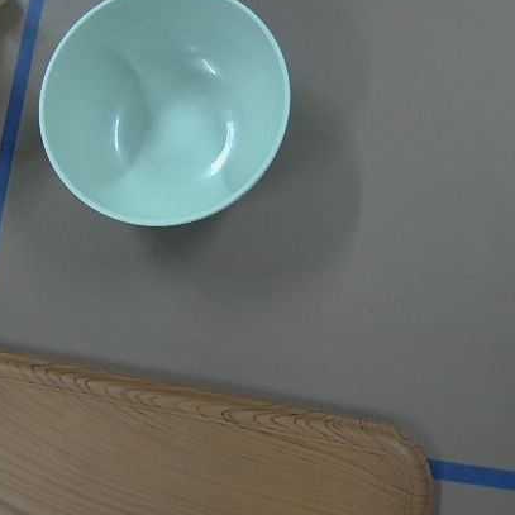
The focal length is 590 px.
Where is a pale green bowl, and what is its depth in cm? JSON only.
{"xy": [166, 95], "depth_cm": 36.1}
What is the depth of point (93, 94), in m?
0.344
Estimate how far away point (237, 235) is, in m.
0.352
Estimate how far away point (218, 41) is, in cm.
33.9
